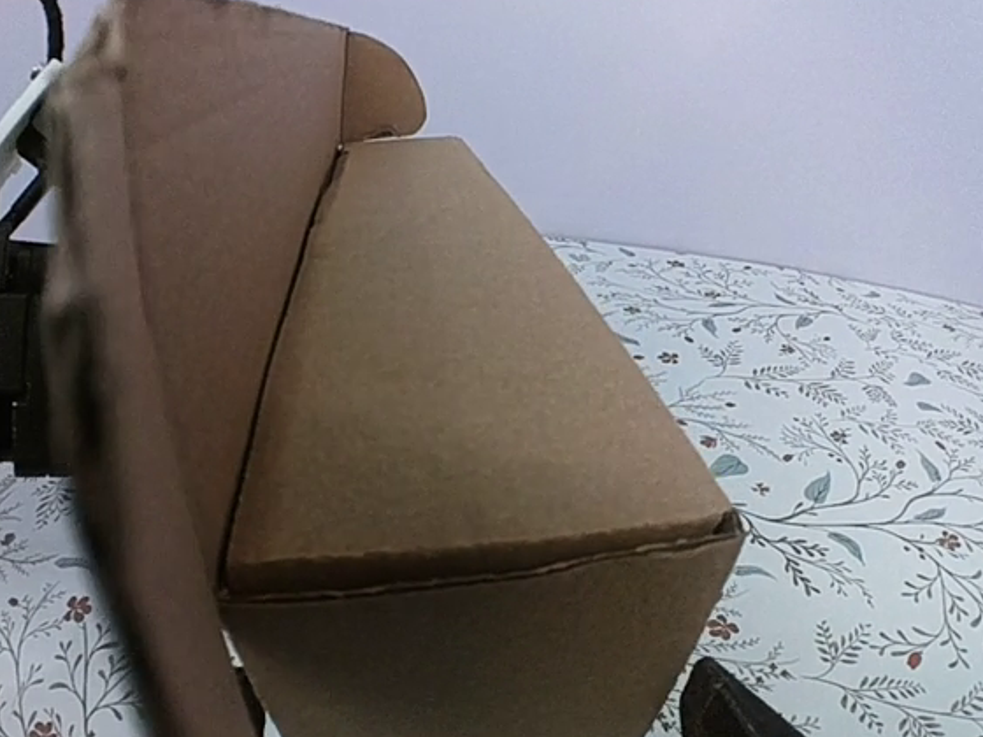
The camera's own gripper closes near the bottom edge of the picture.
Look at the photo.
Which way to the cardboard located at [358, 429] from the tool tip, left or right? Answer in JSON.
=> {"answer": "left"}
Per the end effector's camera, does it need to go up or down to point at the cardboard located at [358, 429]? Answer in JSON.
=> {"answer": "up"}
